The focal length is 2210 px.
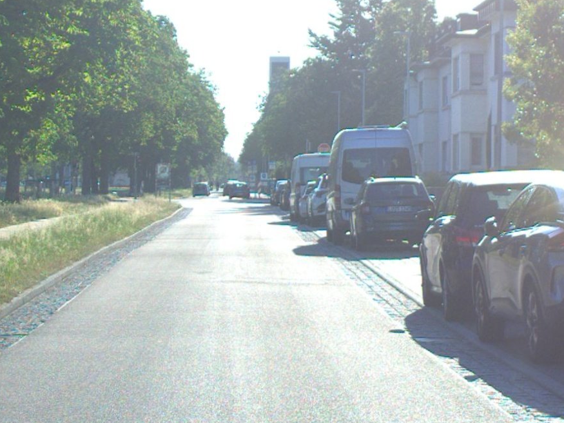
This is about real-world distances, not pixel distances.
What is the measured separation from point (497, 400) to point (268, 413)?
2.10 meters

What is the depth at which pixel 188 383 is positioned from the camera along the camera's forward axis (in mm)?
16128

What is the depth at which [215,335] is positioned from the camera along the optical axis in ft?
70.2

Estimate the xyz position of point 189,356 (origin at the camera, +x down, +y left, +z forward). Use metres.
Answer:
(1.22, 0.79, 18.74)

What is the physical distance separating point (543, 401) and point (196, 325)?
801 cm

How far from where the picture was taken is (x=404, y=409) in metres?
14.6

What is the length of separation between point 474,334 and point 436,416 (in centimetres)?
835

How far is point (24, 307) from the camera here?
24.8 meters

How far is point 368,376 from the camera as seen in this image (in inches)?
672

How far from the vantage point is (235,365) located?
17.9 metres

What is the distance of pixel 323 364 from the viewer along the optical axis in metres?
18.1

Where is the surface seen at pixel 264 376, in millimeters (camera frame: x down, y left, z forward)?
(1253, 133, 16898)

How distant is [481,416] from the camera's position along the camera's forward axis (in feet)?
46.6

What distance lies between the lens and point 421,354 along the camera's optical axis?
19.4 meters

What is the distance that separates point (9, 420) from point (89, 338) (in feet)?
23.9

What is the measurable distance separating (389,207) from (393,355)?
25.1 metres

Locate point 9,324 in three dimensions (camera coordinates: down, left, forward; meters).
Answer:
(1.19, 2.88, 23.29)
